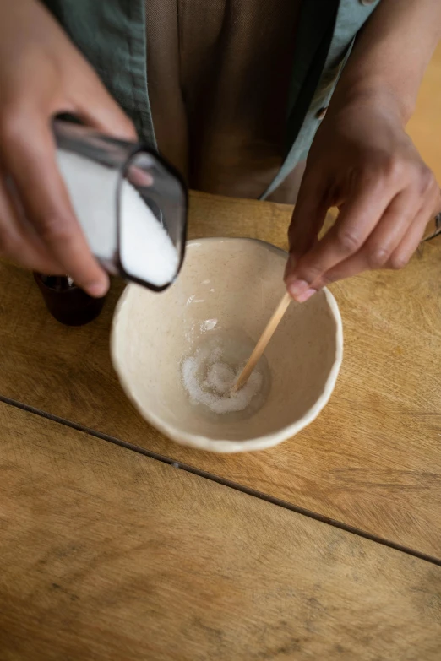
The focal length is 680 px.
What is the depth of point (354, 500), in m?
0.38
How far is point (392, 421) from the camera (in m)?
0.40
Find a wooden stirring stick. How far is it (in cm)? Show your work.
Location: (263, 342)
Opposite edges: (235, 392), (289, 295)
Size in pixels = sqrt((289 - 235)^2 + (392 - 295)^2) = 111 px
Physical size ≈ 6.5 cm
Distance = focal length * physical size / size in pixels = 680 * 6.5 / 111 = 39.8 cm
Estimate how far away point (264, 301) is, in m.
0.43
